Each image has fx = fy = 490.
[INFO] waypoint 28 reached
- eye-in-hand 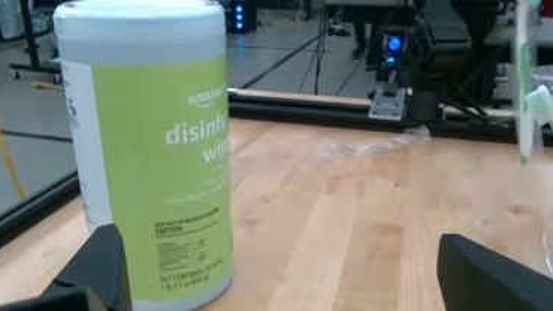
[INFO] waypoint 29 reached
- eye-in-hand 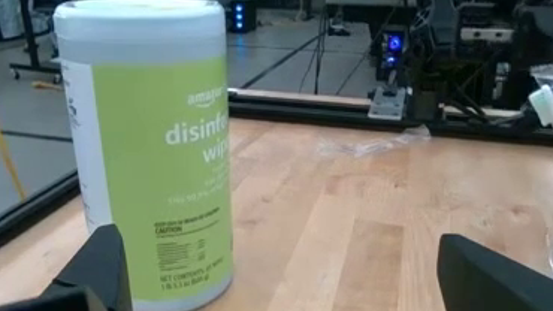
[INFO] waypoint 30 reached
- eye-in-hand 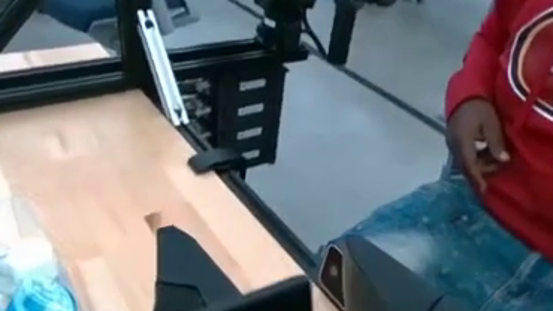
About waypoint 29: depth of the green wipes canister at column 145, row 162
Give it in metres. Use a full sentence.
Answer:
Looking through the camera, the green wipes canister at column 145, row 162 is about 0.318 m away.
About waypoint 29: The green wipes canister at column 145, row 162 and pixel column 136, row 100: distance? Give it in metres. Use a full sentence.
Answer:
Taking depth into account, the green wipes canister at column 145, row 162 and pixel column 136, row 100 are 0.041 m apart.
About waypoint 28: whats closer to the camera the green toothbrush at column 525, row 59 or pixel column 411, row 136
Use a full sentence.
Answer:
In the depth comparison of the green toothbrush at column 525, row 59 and pixel column 411, row 136, the closer one is the green toothbrush at column 525, row 59.
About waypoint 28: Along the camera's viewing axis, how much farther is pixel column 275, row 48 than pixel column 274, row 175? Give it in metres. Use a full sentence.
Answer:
Depth-wise, pixel column 275, row 48 exceeds pixel column 274, row 175 by 4.343 m.
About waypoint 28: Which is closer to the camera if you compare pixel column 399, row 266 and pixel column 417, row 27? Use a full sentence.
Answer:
The nearer to the camera, of pixel column 399, row 266 and pixel column 417, row 27, is pixel column 399, row 266.
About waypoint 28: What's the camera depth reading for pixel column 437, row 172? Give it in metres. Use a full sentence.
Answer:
The z-distance from the camera to pixel column 437, row 172 is 0.614 m.
